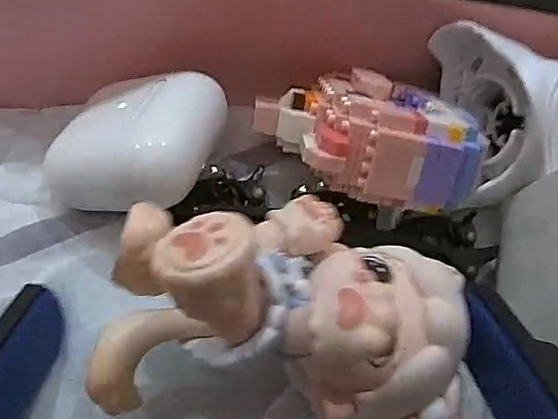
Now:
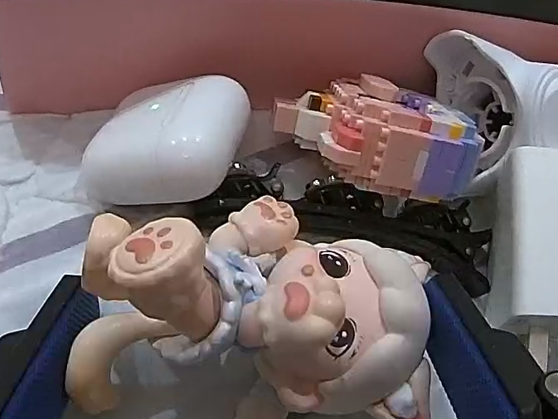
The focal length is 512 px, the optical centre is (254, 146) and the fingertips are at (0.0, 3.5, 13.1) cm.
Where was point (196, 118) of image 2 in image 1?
[167, 117]
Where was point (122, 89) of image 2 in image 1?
[93, 83]
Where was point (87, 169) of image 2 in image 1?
[50, 170]
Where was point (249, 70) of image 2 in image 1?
[232, 64]
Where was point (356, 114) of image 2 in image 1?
[341, 114]
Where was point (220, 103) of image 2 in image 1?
[194, 101]
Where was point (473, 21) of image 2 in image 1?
[484, 12]
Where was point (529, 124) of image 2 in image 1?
[543, 128]
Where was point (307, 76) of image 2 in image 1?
[293, 71]
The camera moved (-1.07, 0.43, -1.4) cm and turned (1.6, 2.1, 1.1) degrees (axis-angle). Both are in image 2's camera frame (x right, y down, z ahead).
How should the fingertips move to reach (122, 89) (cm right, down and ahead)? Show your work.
In image 1: (93, 83)
Lens distortion: small
Corrected for the turn = (93, 83) rotated by (-1.6, -2.1, -1.1) degrees = (72, 100)
Shift in x = 72 − 122 = -50 px
Pixels from centre = 72 − 254 = -182 px
Depth = (focal length × move right − pixels from centre × move ahead) ÷ shift = (512 × (-1.07) − (-182) × (-1.4)) ÷ (-50) = (-547.84 − 254.8) ÷ (-50) = -802.64 ÷ (-50) = 16.1 cm
Right of the camera = (x − centre x) × depth ÷ focal length = (122 − 254) × 16.1 ÷ 512 = -4.2 cm
Down from the camera = (y − centre y) × depth ÷ focal length = (89 − 146) × 16.1 ÷ 512 = -1.8 cm
From the fingertips = (right, down, depth) − fingertips = (-4.2, -1.8, 16.1) − (0.0, 3.5, 13.1) = (-4.2, -5.3, 3.0) cm
Between the fingers? no
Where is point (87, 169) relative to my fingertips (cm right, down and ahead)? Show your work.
In image 1: (50, 170)
Lens distortion: too large to triangulate
Depth by eye ≈ 13.1 cm
Right of the camera = (x − centre x) × depth ÷ focal length = (87 − 254) × 13.1 ÷ 512 = -4.3 cm
Down from the camera = (y − centre y) × depth ÷ focal length = (169 − 146) × 13.1 ÷ 512 = 0.6 cm
From the fingertips = (right, down, depth) − fingertips = (-4.3, 0.6, 13.1) − (0.0, 3.5, 13.1) = (-4.3, -2.9, 0.0) cm
Between the fingers? no
